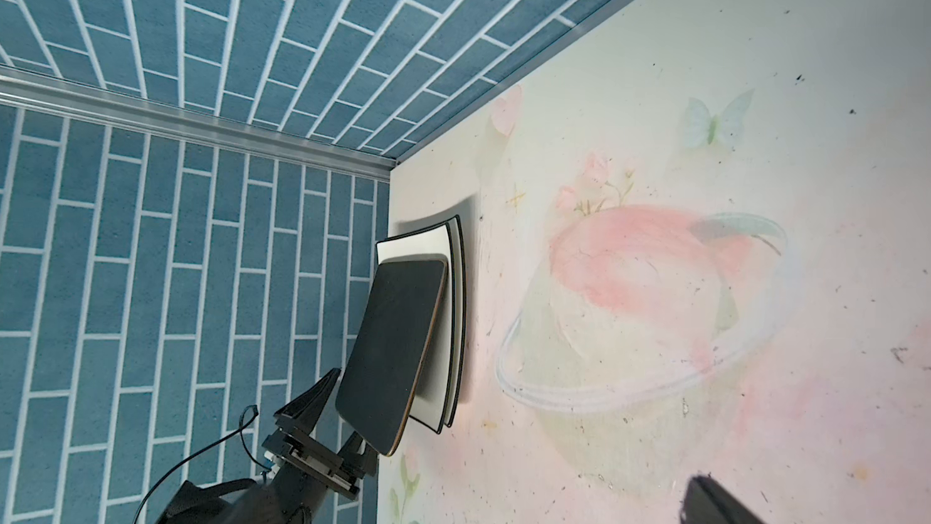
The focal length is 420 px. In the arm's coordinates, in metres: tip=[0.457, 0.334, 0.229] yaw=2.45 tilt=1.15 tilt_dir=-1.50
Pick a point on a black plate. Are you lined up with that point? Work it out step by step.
Black plate: pixel (390, 348)
Where the gripper would land, going straight down: (836, 432)
Error right in the image ≈ -0.401 m
Error up in the image ≈ 0.058 m
Image right, in the arm's axes = (cos(yaw), sin(yaw)) = (cos(2.45), sin(2.45)) = (-0.770, 0.638)
Image up, in the arm's axes = (-sin(yaw), cos(yaw)) = (-0.638, -0.770)
Move = error right × image right + error up × image up = -0.401 × (-0.770, 0.638) + 0.058 × (-0.638, -0.770) = (0.272, -0.300) m
Goal = tip + move = (0.457, 0.334) + (0.272, -0.300) = (0.729, 0.034) m
Distance to move = √(0.272² + (-0.300)²) = 0.405 m
Lined up (within 0.02 m)? 0.405 ≥ 0.02, so no
